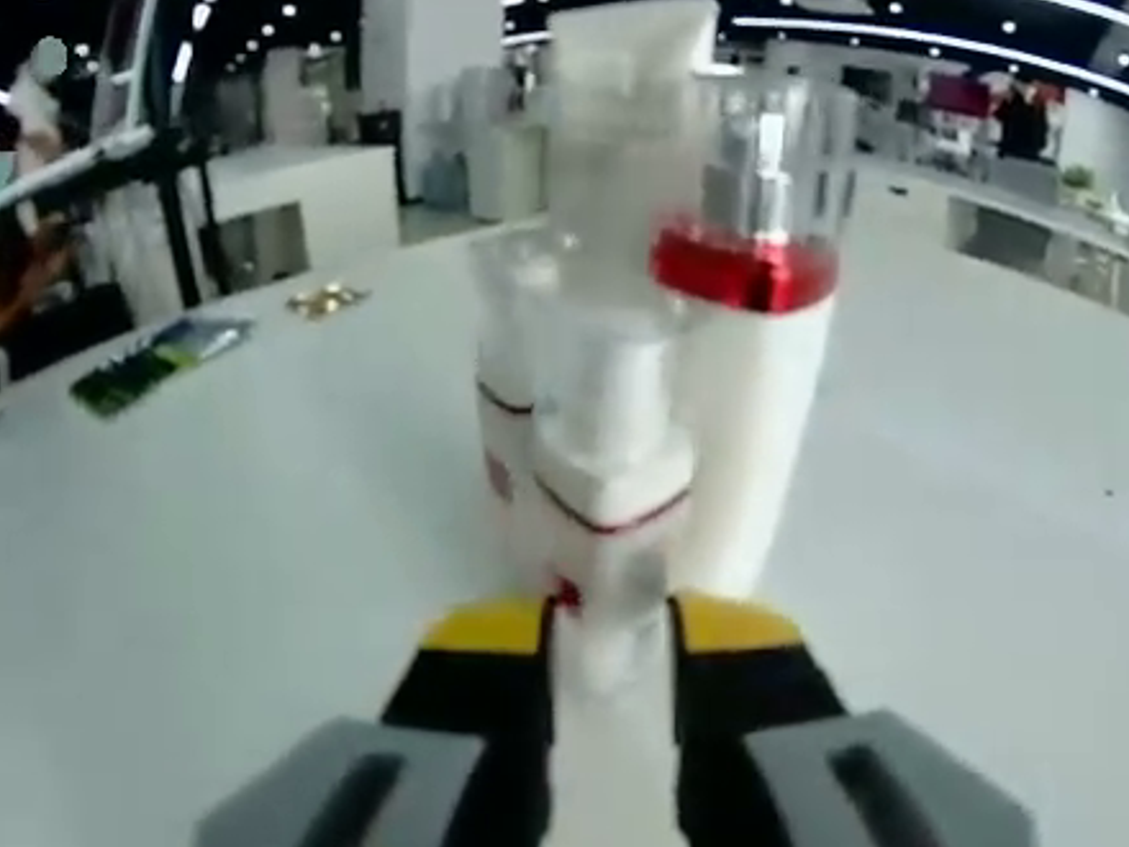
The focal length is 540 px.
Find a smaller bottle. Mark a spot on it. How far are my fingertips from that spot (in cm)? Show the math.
Where the fingertips would meet: pixel (657, 577), depth ~ 12.8 cm
Smaller bottle: pixel (609, 440), depth ~ 10.0 cm
Ahead = object depth - fingertip depth = 10.0 - 12.8 = -2.8 cm
Right of the fingertips ~ -1.2 cm
Down from the fingertips ~ -4.0 cm
Straight-line distance = sqrt(ahead**2 + right**2 + down**2) = sqrt((-2.8)**2 + (-1.2)**2 + (-4.0)**2) = 5.0 cm
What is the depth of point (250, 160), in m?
2.018
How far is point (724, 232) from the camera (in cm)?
10.9
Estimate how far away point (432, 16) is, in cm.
353.9
